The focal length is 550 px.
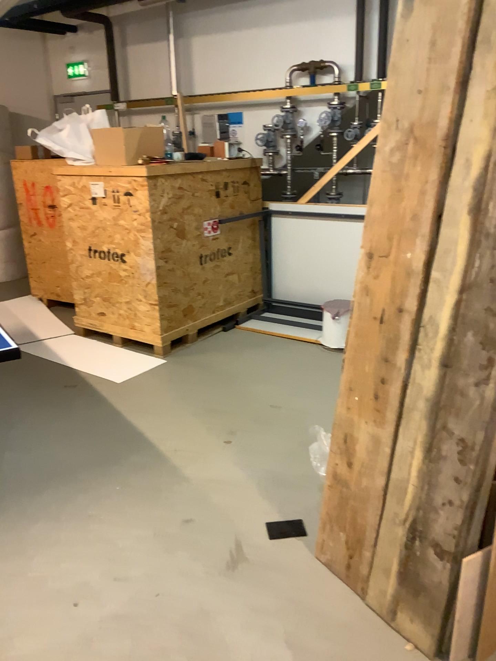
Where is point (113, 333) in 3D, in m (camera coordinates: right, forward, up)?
(-1.06, 4.36, -0.08)

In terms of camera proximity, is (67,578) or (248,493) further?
(248,493)

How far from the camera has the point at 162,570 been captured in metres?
2.05

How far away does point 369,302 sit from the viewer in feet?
5.96

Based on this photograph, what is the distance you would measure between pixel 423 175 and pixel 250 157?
3.42m

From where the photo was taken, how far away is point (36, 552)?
216cm

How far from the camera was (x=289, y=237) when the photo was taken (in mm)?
4898

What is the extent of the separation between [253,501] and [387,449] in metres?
0.88

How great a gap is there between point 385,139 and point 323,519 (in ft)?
4.46

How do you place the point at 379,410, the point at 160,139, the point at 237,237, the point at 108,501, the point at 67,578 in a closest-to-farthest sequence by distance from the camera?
1. the point at 379,410
2. the point at 67,578
3. the point at 108,501
4. the point at 160,139
5. the point at 237,237

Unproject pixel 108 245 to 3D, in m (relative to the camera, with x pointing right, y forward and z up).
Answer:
(-1.05, 4.15, 0.59)

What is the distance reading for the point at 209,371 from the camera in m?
3.82

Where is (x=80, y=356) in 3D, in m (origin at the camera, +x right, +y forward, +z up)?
(-1.25, 4.11, -0.25)

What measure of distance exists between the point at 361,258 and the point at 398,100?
499mm

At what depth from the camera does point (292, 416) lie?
10.5ft

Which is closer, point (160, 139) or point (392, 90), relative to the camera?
point (392, 90)

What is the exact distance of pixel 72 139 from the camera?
406 cm

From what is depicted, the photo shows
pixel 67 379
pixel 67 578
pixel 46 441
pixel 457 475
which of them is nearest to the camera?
pixel 457 475

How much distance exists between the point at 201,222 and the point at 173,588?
294cm

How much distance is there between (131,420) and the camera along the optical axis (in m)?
3.17

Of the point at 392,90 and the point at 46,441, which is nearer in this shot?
the point at 392,90

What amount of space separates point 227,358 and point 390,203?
248cm

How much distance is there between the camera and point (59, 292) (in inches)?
191
